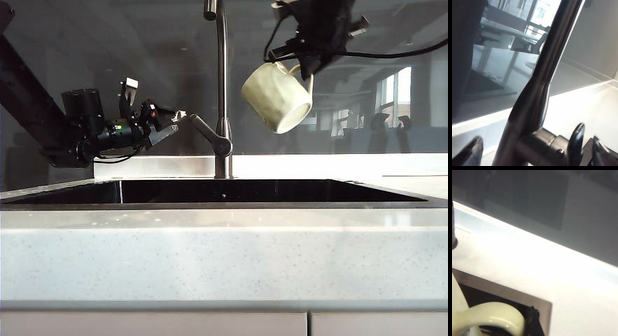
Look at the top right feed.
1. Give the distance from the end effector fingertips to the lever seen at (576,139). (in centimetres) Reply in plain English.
It measures 3.8 centimetres.
